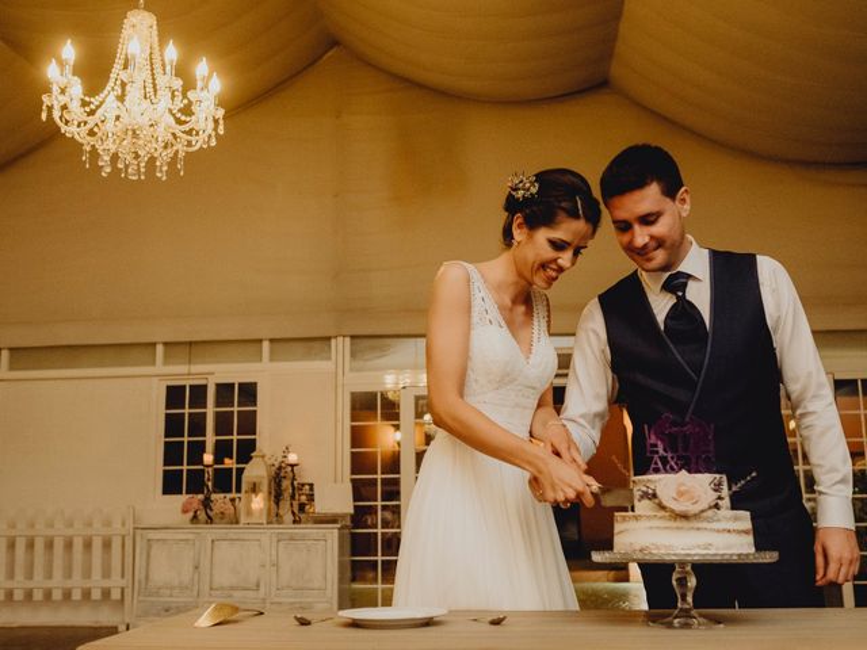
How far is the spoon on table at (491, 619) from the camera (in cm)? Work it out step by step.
Opposite edges: (471, 620), (507, 616)
Real span: about 6.5 cm
Span in pixels = sqrt((507 - 471)^2 + (620 - 616)^2) = 36 px
Focal length: about 880 px
Depth = focal length * real span / span in pixels = 880 * 6.5 / 36 = 158.9 cm
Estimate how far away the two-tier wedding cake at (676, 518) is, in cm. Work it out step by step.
Opposite edges: (614, 515), (750, 515)
Real span: about 23.9 cm
Span in pixels = 750 - 614 = 136 px
Depth = focal length * real span / span in pixels = 880 * 23.9 / 136 = 154.6 cm
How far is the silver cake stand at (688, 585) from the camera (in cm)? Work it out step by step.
Opposite edges: (591, 558), (778, 558)
Real span: about 32.7 cm
Span in pixels = 778 - 591 = 187 px
Depth = focal length * real span / span in pixels = 880 * 32.7 / 187 = 153.9 cm
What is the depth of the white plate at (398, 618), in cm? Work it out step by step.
Opposite edges: (337, 615), (443, 615)
Real span: about 19.0 cm
Span in pixels = 443 - 337 = 106 px
Depth = focal length * real span / span in pixels = 880 * 19.0 / 106 = 157.7 cm
